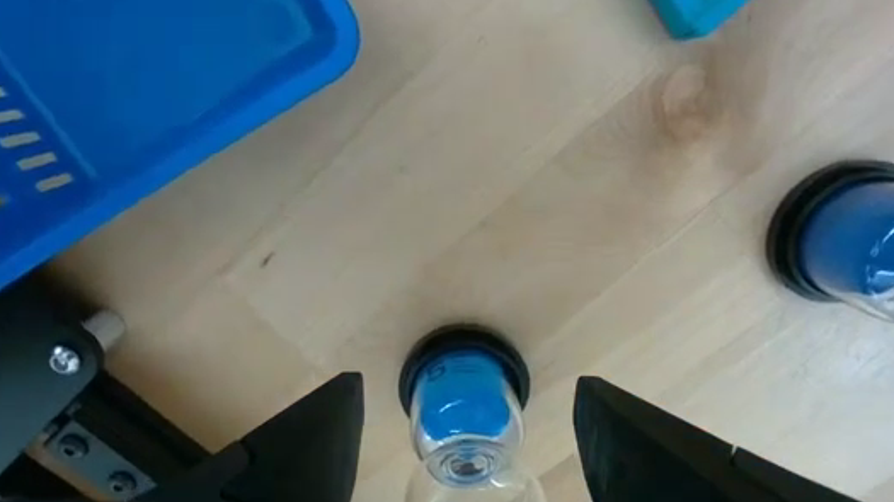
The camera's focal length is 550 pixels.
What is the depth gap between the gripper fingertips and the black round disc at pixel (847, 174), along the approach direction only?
7.7cm
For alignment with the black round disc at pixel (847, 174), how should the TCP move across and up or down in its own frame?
right: 12.4cm; up: 3.5cm
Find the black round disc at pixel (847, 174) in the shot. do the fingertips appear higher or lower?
lower
